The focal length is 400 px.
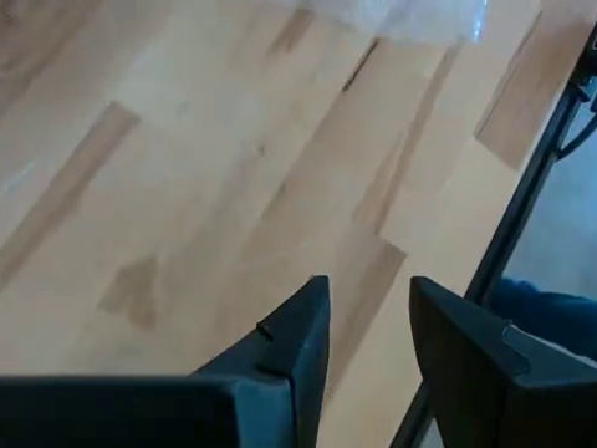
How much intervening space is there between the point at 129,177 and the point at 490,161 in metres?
0.216

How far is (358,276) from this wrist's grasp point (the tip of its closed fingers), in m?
0.125

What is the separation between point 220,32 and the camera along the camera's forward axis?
206mm

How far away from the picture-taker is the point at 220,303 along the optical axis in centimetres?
20.9

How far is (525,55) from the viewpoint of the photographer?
0.866ft

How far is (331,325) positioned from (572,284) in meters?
1.446

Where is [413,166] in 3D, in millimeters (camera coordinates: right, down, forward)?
(70, -35, 240)

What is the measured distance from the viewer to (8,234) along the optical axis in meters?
0.183

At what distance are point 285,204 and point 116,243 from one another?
83 millimetres

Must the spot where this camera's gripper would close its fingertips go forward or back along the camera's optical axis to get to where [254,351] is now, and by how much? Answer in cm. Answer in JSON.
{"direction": "back", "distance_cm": 4.2}

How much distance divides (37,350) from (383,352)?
174 millimetres

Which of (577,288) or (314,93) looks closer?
(314,93)

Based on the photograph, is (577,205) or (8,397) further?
(577,205)

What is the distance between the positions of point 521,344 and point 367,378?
0.184 metres

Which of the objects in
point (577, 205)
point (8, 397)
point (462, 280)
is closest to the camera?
point (8, 397)

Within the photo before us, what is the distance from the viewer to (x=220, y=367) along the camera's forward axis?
2.43 inches

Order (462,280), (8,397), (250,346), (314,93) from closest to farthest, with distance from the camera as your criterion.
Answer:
(8,397) < (250,346) < (314,93) < (462,280)

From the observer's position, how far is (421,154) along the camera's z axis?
0.242 m

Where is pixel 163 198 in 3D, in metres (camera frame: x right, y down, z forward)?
(-0.064, -0.012, 0.200)

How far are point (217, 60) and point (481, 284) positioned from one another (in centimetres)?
21.0

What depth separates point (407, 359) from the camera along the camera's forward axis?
24.1 cm

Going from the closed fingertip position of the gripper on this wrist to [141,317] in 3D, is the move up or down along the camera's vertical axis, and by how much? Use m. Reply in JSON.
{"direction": "down", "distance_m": 0.025}

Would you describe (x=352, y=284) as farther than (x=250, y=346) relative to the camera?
Yes

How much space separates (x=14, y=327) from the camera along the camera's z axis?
0.184 m

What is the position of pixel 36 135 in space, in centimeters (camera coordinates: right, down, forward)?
(-11.3, -3.9, 18.5)

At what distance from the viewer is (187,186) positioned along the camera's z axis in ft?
0.668

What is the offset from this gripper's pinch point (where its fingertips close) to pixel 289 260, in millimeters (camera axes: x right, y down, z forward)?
(-25, 0, 111)
